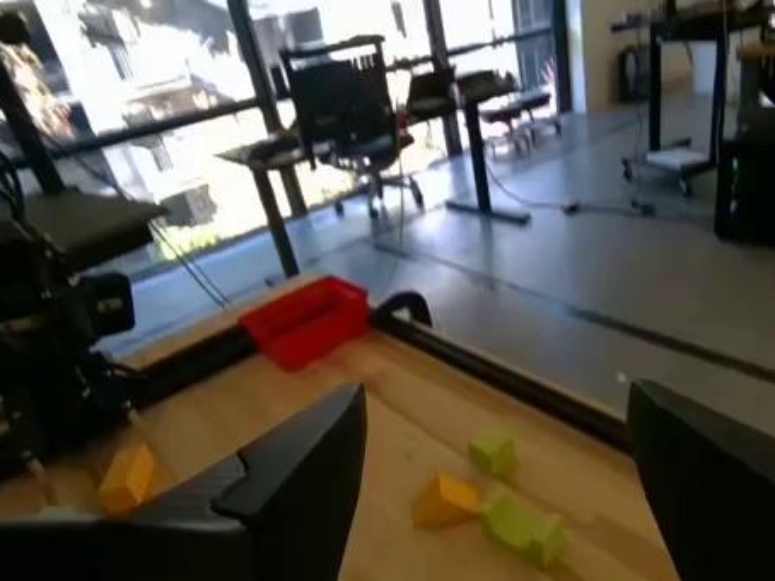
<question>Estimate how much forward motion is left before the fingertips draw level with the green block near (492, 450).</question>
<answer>Close to 0.324 m.</answer>
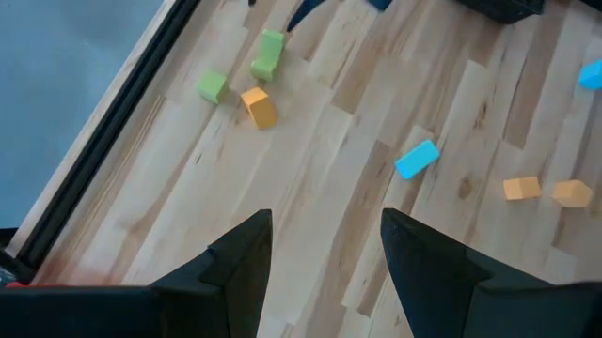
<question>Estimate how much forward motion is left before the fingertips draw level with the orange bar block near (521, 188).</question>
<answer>Close to 0.299 m.</answer>
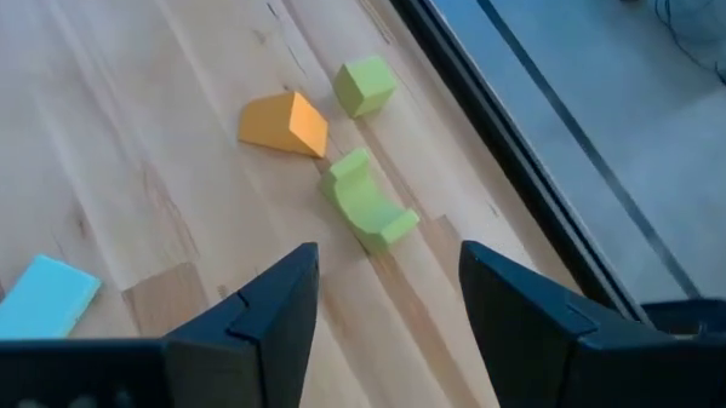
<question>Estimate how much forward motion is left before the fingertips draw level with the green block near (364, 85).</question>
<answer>Close to 0.183 m.</answer>
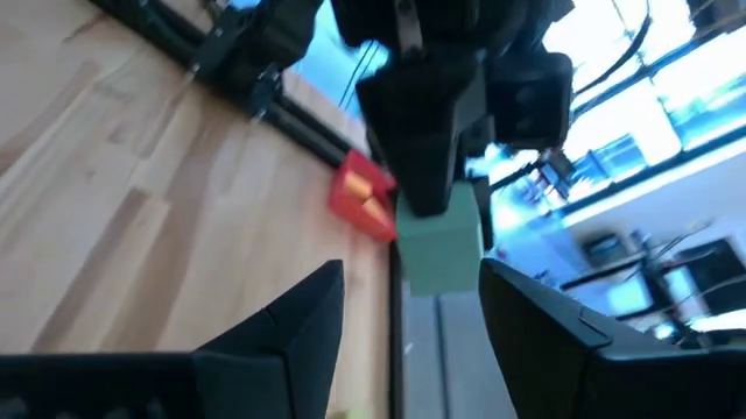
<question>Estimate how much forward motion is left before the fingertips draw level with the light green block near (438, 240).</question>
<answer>Close to 0.035 m.</answer>
